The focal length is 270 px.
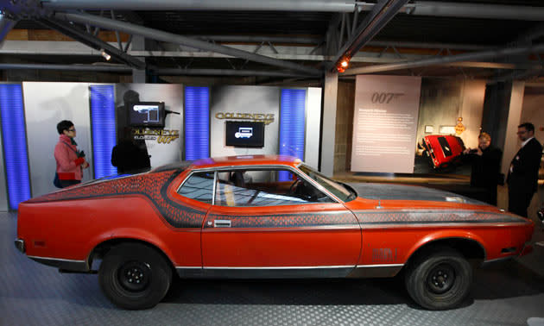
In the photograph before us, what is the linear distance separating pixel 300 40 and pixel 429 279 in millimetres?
5761

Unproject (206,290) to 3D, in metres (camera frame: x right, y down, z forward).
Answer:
(-0.64, 1.26, 2.68)

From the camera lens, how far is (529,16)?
3.84 m

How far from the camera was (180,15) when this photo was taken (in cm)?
547

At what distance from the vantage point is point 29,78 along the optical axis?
8703 millimetres

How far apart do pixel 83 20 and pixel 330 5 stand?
10.3ft

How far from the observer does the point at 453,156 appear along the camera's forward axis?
7305mm

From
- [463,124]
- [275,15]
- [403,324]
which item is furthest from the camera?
[463,124]

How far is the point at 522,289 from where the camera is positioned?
2.73 meters

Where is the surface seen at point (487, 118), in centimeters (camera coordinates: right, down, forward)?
(649, -134, 816)

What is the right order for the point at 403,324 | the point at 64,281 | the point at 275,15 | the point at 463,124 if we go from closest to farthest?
the point at 403,324
the point at 64,281
the point at 275,15
the point at 463,124

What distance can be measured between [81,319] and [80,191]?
1062 mm

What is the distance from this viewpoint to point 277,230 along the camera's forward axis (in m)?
2.22

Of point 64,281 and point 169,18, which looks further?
point 169,18

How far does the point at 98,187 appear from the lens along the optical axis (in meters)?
2.41

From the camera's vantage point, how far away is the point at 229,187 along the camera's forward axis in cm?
241

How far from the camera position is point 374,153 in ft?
21.7

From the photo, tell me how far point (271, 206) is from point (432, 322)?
5.36 ft

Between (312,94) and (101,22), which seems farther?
(312,94)

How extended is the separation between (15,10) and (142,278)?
3.29 meters

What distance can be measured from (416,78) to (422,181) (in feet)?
8.63

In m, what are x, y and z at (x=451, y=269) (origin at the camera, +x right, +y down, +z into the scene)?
(1.57, 0.93, 2.37)

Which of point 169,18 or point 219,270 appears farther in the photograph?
point 169,18
